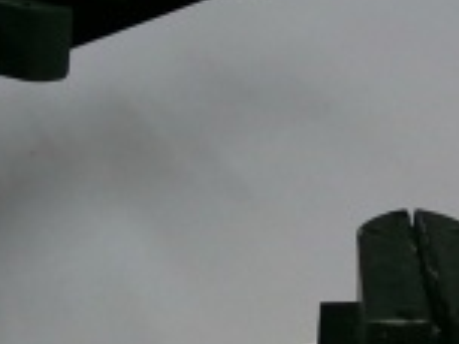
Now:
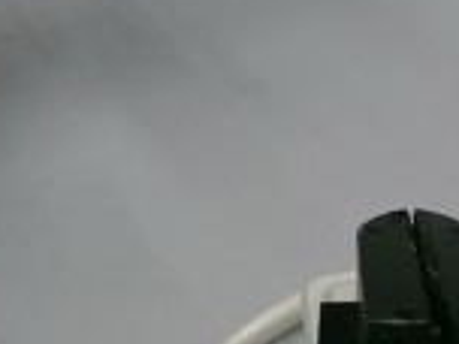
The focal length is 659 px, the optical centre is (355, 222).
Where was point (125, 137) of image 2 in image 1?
[131, 237]
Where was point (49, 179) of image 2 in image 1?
[69, 275]
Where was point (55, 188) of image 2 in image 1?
[74, 282]
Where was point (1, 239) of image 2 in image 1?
[30, 327]
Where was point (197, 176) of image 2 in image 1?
[190, 269]
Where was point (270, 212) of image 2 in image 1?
[247, 297]
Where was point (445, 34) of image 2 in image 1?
[395, 140]
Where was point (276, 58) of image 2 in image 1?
[256, 165]
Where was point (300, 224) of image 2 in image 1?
[271, 307]
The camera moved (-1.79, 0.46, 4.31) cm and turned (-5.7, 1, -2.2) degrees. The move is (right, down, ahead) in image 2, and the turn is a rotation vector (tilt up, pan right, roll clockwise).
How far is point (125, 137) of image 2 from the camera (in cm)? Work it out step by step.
Same point in image 1: (131, 237)
Lens distortion: small
Corrected for the turn = (131, 237) rotated by (5.7, -1, 2.2) degrees = (118, 162)
Parallax in y = 162 - 137 = 25 px
Pixels from centre = 162 - 222 = -60 px
Depth = (focal length × move down - pixels from centre × move ahead) / parallax = (659 × 0.46 - (-60) × 4.31) / 25 = (303.14 - (-258.6)) / 25 = 561.74 / 25 = 22.5 cm
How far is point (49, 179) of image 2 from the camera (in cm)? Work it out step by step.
Same point in image 1: (69, 275)
Lens distortion: small
Corrected for the turn = (69, 275) rotated by (5.7, -1, 2.2) degrees = (55, 198)
Parallax in y = 198 - 179 = 19 px
Pixels from centre = 198 - 222 = -24 px
Depth = (focal length × move down - pixels from centre × move ahead) / parallax = (659 × 0.46 - (-24) × 4.31) / 19 = (303.14 - (-103.44)) / 19 = 406.58 / 19 = 21.4 cm
